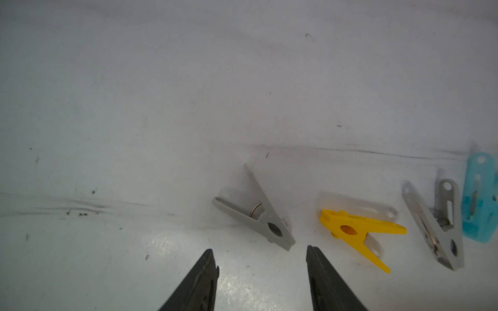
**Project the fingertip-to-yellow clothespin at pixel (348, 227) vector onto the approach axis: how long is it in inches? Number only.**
0.7

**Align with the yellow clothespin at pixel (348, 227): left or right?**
right

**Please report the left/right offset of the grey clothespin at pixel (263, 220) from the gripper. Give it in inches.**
right 0.2

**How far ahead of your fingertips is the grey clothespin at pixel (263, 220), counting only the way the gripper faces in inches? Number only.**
0.9

